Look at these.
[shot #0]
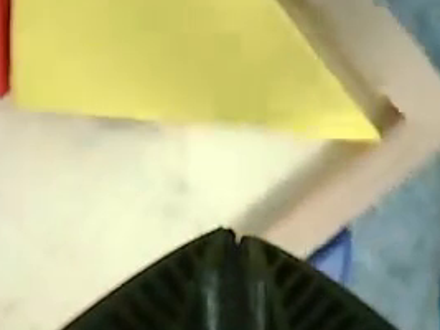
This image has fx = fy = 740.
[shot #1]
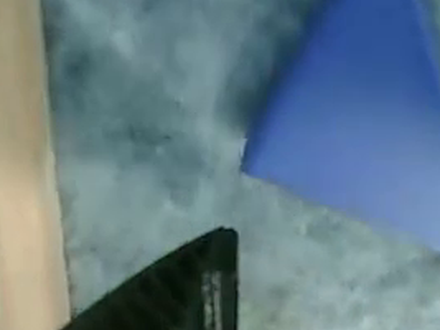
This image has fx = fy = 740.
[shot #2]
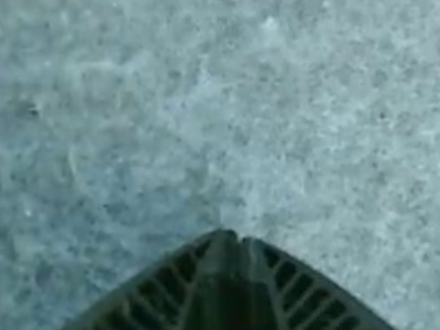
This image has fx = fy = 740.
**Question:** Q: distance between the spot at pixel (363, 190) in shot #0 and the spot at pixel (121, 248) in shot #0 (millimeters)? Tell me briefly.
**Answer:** Roughly 52 millimetres.

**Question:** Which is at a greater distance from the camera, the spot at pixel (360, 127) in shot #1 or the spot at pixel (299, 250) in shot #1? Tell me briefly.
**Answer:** Farther: the spot at pixel (299, 250) in shot #1

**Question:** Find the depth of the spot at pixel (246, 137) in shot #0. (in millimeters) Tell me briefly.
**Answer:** Its depth is about 149 millimetres.

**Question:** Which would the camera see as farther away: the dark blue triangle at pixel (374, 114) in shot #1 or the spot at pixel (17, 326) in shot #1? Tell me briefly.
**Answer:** It's the spot at pixel (17, 326) in shot #1.

